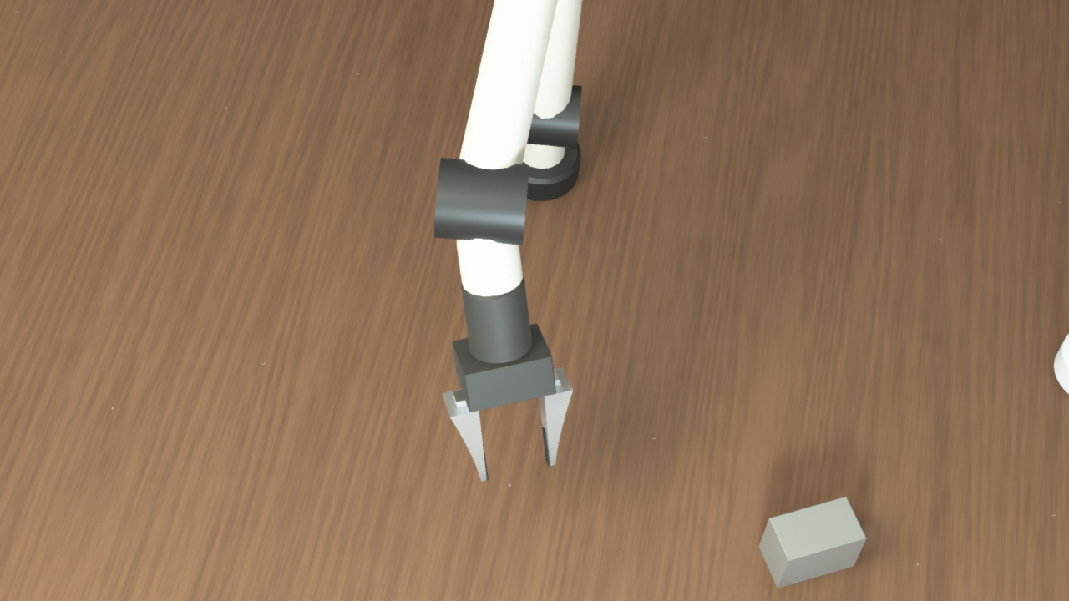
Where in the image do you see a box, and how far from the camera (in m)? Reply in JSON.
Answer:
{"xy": [812, 542], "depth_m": 1.543}

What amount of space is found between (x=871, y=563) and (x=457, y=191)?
54.7cm

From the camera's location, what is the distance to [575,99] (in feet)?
5.664

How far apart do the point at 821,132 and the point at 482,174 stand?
2.130 ft

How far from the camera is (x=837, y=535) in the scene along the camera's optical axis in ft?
5.079

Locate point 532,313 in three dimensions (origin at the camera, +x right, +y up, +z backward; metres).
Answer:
(-0.002, -0.012, -1.728)

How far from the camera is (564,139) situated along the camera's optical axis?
1735 millimetres

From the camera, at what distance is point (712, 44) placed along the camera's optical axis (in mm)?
1943

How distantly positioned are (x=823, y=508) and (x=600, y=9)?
0.666 meters

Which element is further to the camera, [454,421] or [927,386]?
[927,386]

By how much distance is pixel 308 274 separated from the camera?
1.738 metres

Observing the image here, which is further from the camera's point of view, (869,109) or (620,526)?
(869,109)

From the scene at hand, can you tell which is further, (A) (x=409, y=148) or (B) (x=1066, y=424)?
(A) (x=409, y=148)

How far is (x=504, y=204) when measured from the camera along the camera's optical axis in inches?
52.31

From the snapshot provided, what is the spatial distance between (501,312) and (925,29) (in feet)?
2.655

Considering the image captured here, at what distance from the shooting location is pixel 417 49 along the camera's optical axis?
1.913 metres

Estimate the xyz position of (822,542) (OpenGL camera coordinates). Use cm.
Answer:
(24.8, -20.8, -154.4)

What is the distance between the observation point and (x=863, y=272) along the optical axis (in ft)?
5.843
